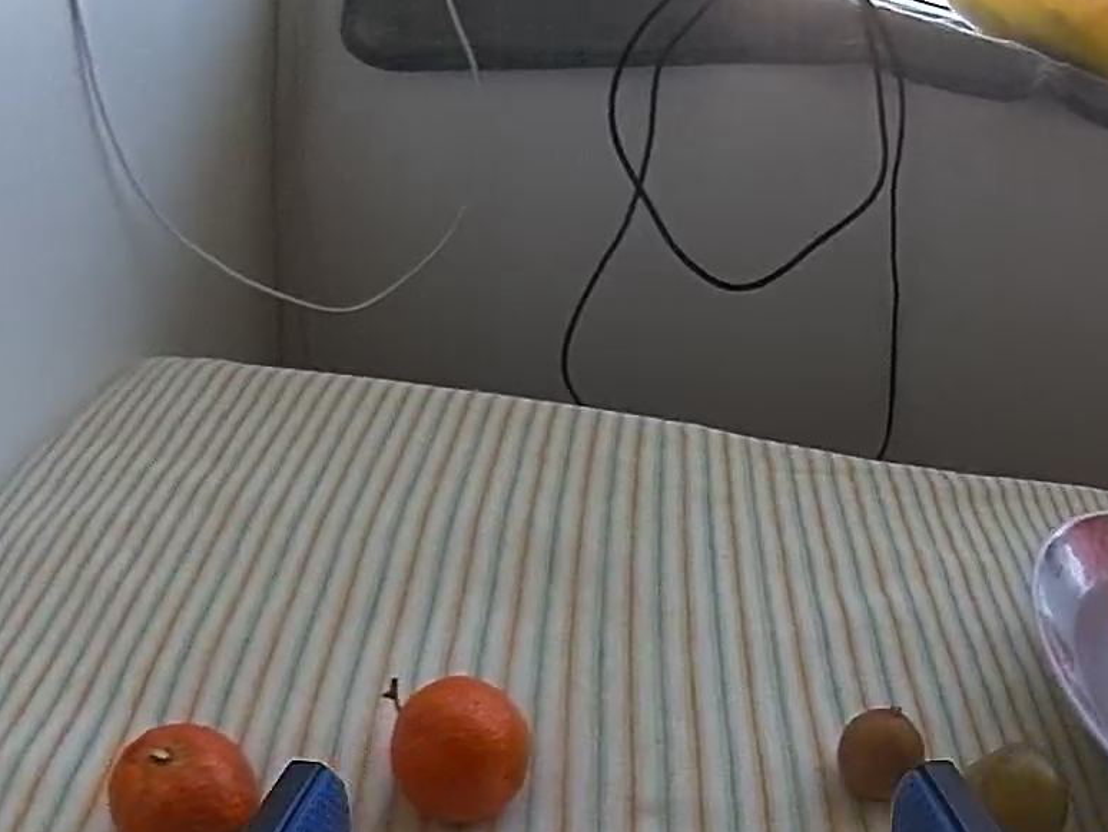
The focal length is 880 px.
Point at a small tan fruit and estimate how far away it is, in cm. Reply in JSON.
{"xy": [881, 741], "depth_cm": 23.2}
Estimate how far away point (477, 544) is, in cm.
30.3
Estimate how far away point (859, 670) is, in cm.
28.1
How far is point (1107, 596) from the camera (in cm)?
30.2
